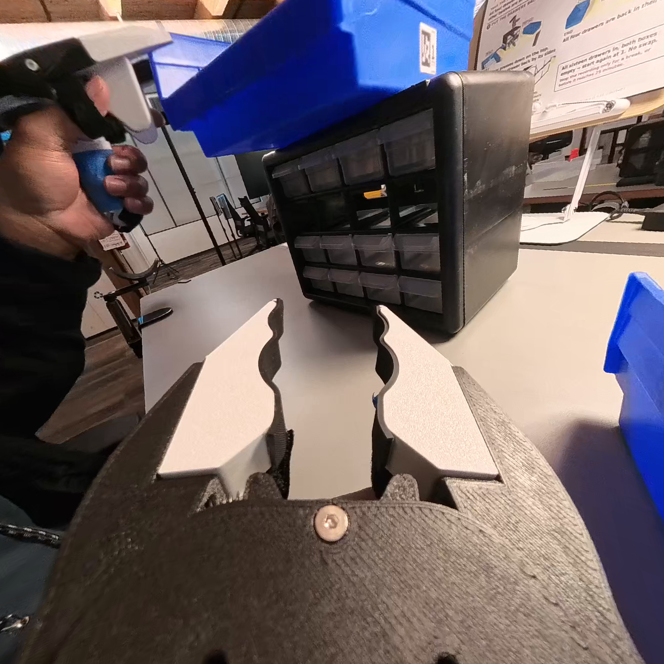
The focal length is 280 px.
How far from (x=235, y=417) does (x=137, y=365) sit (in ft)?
9.667

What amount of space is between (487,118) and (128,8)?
5.833 metres

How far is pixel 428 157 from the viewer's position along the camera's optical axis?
228 mm

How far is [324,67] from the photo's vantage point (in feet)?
0.600

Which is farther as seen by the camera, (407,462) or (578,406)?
(578,406)

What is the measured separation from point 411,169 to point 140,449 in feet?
0.898

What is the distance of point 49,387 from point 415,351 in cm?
39.4

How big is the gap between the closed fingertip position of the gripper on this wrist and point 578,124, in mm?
565

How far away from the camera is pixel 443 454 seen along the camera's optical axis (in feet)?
0.219

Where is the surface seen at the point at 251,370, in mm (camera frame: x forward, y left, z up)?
(90, 26, -12)

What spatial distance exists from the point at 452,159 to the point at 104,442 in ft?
1.933

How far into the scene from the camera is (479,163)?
0.758 feet

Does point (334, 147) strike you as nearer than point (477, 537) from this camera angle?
No

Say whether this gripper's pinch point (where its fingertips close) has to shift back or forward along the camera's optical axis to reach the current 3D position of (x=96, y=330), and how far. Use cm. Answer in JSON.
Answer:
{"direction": "forward", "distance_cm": 325.7}

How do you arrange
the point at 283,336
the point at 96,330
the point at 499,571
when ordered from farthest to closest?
the point at 96,330
the point at 283,336
the point at 499,571

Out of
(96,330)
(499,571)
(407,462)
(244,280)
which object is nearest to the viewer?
(499,571)

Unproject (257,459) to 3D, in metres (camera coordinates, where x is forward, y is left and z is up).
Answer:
(0.069, 0.018, -0.031)

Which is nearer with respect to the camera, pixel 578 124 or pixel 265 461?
pixel 265 461

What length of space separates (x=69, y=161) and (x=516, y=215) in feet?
1.439

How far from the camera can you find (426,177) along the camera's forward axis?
0.773ft

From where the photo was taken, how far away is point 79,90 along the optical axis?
0.216 m

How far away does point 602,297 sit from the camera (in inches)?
11.50

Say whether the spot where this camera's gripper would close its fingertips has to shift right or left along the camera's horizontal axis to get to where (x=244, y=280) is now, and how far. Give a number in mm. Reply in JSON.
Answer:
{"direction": "left", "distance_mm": 213}

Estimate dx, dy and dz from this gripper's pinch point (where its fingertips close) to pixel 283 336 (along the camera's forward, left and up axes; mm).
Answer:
(235, 66, -21)

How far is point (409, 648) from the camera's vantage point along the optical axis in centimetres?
3.8

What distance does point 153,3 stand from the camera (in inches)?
143.11

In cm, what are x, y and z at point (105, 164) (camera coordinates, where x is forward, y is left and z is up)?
(25.5, 20.7, 15.4)
